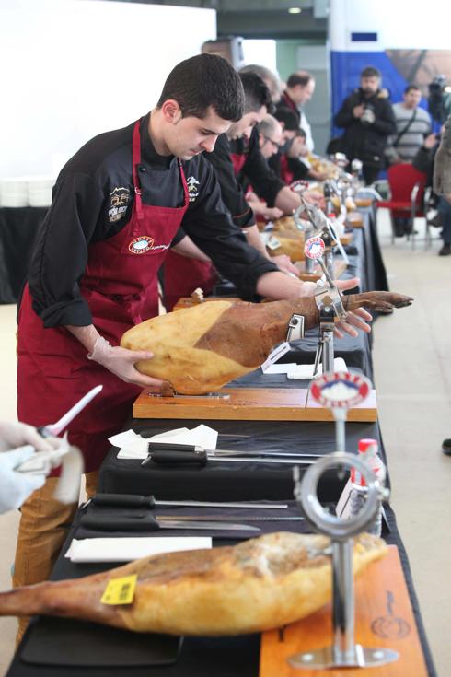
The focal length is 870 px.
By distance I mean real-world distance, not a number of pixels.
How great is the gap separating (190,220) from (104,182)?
1.86ft

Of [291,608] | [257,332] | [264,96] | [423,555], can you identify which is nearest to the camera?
[291,608]

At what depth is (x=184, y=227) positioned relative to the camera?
2.74 m

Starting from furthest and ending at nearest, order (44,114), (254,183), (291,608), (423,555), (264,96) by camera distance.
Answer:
(44,114), (254,183), (264,96), (423,555), (291,608)

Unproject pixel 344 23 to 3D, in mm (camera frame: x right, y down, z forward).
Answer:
(1776, -4689, 12992)

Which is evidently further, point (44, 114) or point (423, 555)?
point (44, 114)

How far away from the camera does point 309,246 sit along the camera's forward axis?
8.12 ft

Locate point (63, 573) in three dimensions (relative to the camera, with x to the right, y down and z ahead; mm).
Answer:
(-269, 391, 1453)

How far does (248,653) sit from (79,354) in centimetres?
117

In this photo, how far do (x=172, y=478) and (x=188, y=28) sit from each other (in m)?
7.05

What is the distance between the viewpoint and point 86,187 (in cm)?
213

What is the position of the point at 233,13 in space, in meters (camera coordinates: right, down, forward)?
(0.13, -5.40, 14.49)

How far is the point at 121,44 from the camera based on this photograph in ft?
24.9

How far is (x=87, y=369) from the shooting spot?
229 cm

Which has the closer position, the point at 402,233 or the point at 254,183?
the point at 254,183

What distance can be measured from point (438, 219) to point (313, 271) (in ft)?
18.9

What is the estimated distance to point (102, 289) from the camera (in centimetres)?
234

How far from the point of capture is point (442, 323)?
6.25m

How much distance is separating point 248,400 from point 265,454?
296mm

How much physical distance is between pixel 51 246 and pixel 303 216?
72.1 inches

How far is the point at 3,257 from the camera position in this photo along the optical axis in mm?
6730

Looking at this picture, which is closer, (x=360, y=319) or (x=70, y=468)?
(x=70, y=468)

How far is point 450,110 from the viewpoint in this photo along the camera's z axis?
18.3ft
